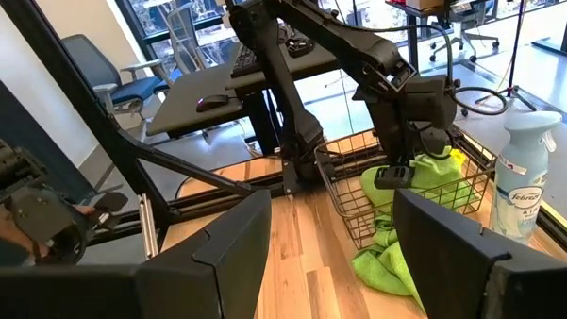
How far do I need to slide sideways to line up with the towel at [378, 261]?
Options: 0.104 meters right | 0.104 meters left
0.104 meters right
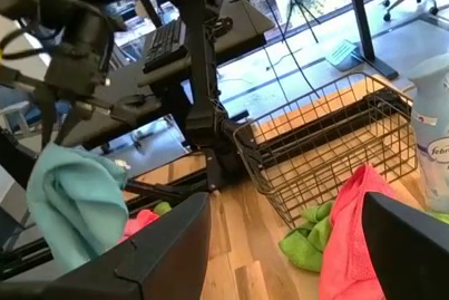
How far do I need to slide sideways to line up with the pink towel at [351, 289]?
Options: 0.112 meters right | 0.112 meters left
0.112 meters right
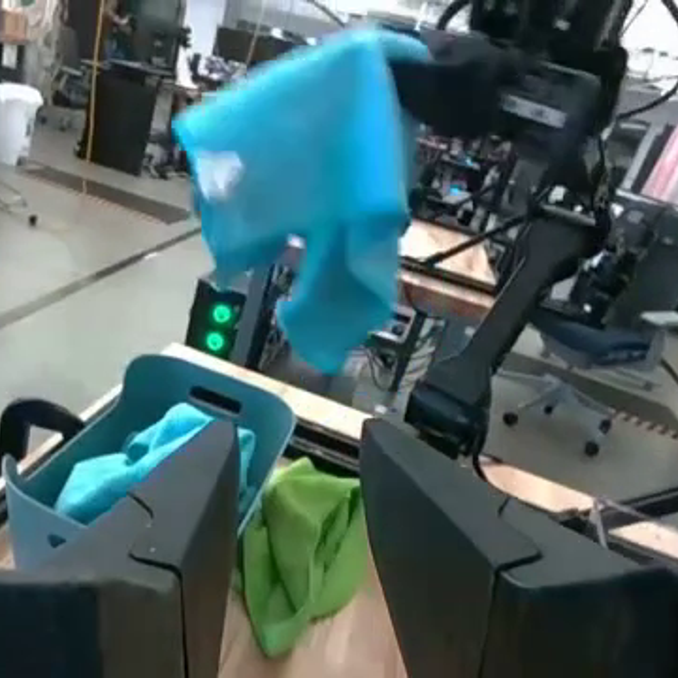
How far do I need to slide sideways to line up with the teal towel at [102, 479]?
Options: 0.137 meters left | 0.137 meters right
0.137 meters left
